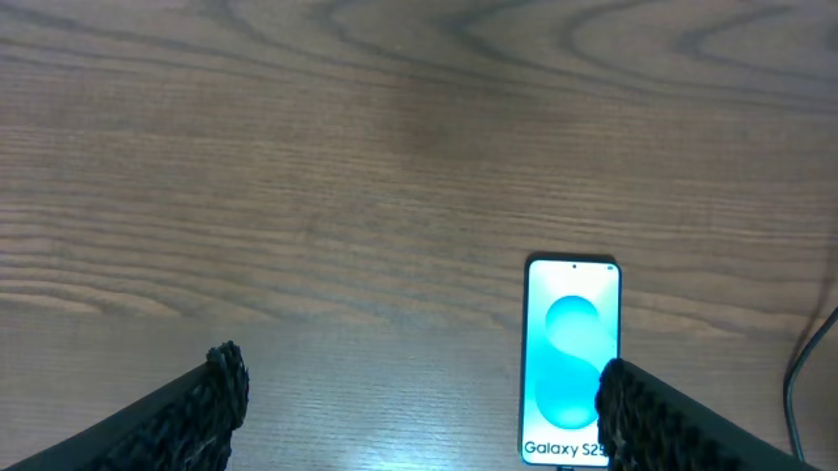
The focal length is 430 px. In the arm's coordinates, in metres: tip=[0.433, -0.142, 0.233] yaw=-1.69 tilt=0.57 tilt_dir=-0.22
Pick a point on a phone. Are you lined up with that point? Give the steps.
Phone: pixel (571, 280)
Going straight down, the gripper lands at: (399, 314)
Error right in the image ≈ 0.133 m
Error up in the image ≈ 0.027 m
Image right, in the arm's axes = (cos(yaw), sin(yaw)) = (cos(-1.69), sin(-1.69)) = (-0.119, -0.993)
Image up, in the arm's axes = (-sin(yaw), cos(yaw)) = (0.993, -0.119)
Move = error right · image right + error up · image up = 0.133 · (-0.119, -0.993) + 0.027 · (0.993, -0.119) = (0.011, -0.135) m
Target = tip + move = (0.433, -0.142) + (0.011, -0.135) = (0.444, -0.277) m
Distance to move = √(0.011² + (-0.135)²) = 0.135 m
Lined up (within 0.02 m)? 0.135 ≥ 0.02, so no
